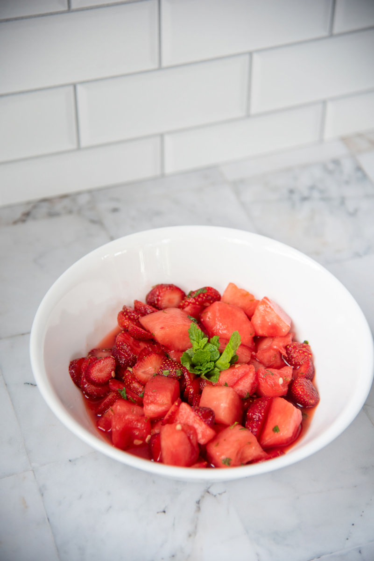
From where the picture was taken, the watermelon chunk at <235, 448> is about 54.6 centimeters away.
The white subway tile at <163, 100> is at a depth of 79.2 centimeters.
The estimated width of the fruit salad at <200, 378> is 16.2 centimeters.
